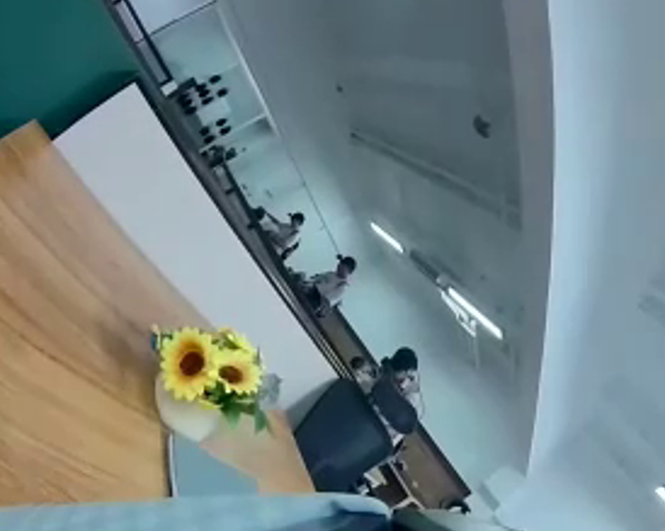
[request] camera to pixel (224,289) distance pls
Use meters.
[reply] 0.97 m.
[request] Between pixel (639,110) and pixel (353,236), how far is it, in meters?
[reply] 4.81 m.
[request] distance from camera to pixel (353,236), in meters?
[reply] 6.08 m.
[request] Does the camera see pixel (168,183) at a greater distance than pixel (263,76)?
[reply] Nope.
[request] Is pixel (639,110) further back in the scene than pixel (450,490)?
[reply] Nope.
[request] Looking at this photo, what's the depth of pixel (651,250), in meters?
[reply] 2.08 m.
